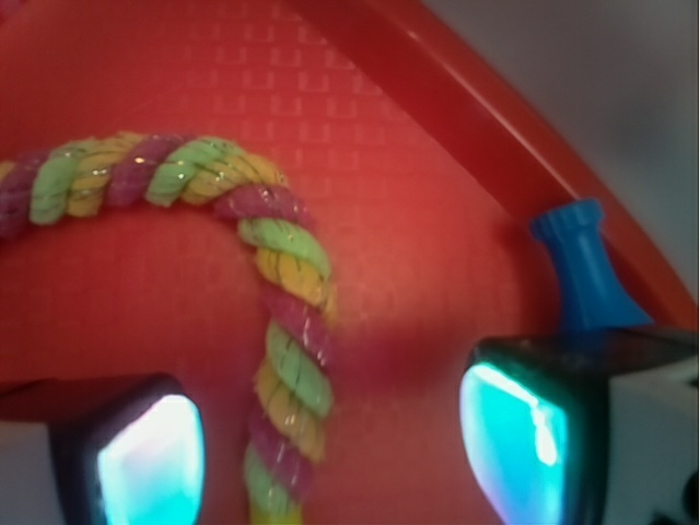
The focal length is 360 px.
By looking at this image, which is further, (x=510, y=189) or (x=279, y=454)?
(x=510, y=189)

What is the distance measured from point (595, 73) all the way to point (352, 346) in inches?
4.88

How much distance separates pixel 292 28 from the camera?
103 mm

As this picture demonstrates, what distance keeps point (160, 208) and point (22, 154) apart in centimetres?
4.2

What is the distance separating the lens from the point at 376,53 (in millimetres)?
100

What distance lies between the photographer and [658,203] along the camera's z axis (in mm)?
113

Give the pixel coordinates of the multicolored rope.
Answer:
(279, 371)

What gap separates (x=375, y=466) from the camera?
0.093m

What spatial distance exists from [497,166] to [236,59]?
80 millimetres

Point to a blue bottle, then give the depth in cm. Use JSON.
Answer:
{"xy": [579, 268], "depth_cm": 8.6}

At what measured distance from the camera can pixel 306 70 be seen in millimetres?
102

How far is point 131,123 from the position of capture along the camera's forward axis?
0.311ft

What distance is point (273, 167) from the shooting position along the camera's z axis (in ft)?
0.299

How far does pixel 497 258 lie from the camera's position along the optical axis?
10.3cm

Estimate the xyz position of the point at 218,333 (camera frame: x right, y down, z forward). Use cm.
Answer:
(-2.9, 1.7, 9.1)

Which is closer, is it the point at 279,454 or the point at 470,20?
the point at 279,454

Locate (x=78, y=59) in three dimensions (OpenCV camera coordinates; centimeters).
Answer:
(-7.2, -5.9, 9.5)

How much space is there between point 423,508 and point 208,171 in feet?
0.342
